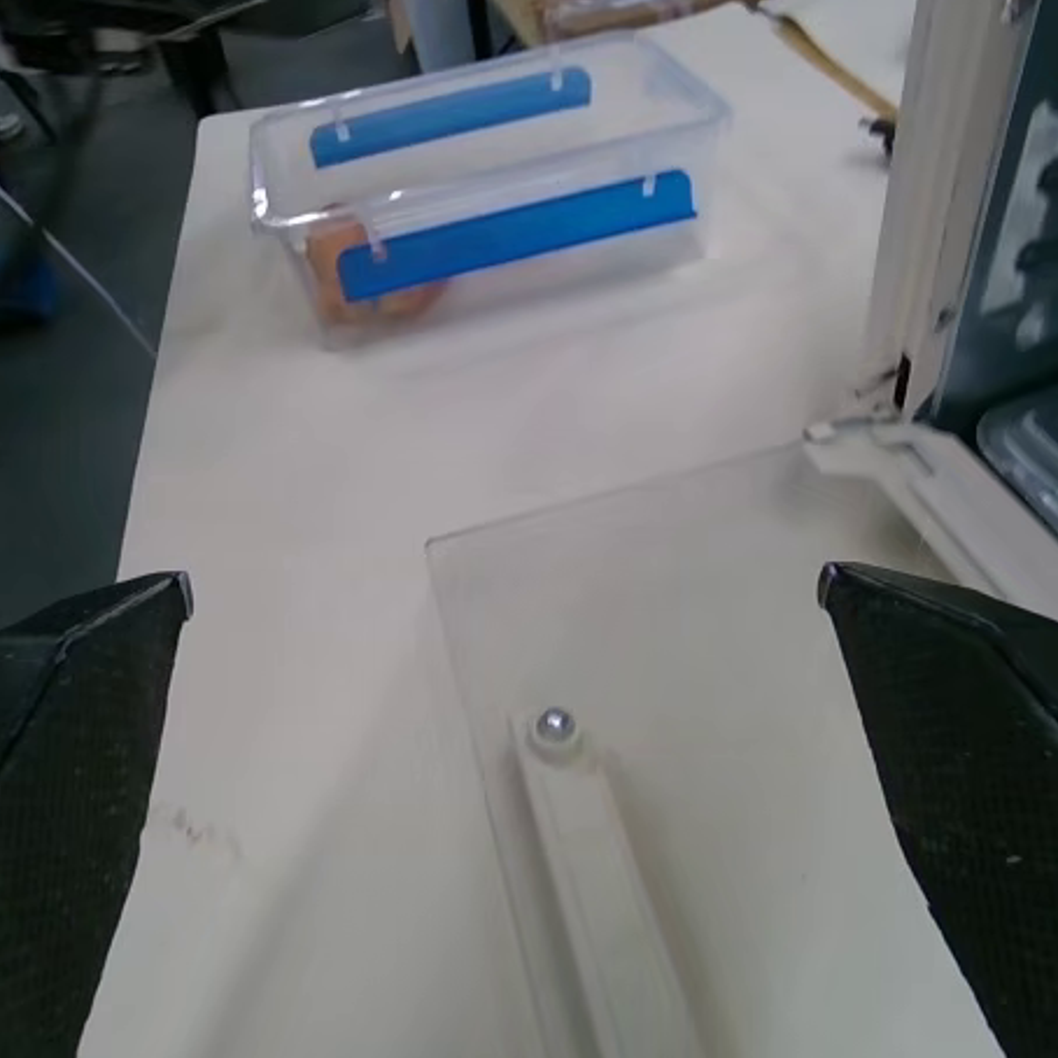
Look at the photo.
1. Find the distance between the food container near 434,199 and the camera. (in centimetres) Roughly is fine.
About 36 cm from the camera.
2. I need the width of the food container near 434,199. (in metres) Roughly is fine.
Just about 0.18 m.
